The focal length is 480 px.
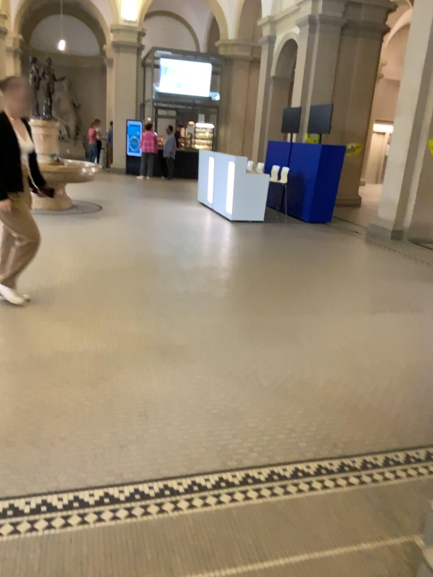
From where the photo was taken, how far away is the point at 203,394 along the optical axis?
9.22ft

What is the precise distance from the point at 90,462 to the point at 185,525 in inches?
21.9

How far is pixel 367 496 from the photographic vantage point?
6.86ft

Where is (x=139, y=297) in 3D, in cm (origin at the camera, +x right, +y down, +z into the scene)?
(-70, 10, 430)

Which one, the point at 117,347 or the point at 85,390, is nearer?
the point at 85,390

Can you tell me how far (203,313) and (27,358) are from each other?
4.93 ft

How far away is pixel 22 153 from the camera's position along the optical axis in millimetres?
3629

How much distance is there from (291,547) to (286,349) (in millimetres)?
1830

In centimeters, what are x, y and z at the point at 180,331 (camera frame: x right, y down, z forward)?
(-28, 34, 368)

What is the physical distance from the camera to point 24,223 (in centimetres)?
377

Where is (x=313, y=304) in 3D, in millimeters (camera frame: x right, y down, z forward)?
(905, 165, 4516)

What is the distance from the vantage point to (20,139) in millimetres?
3602

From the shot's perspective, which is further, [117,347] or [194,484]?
[117,347]

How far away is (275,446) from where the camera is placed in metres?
2.38

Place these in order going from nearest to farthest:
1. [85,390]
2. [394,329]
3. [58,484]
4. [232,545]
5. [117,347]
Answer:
[232,545], [58,484], [85,390], [117,347], [394,329]

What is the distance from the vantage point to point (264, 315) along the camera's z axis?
4.14 meters

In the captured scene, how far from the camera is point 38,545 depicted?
67.2 inches

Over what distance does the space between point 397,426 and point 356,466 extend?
0.50 metres

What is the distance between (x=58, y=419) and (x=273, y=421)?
1.12 metres

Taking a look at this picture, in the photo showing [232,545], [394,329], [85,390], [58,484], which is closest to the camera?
[232,545]

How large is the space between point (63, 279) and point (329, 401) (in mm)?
2849

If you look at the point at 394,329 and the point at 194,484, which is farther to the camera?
the point at 394,329

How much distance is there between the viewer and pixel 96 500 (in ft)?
6.38
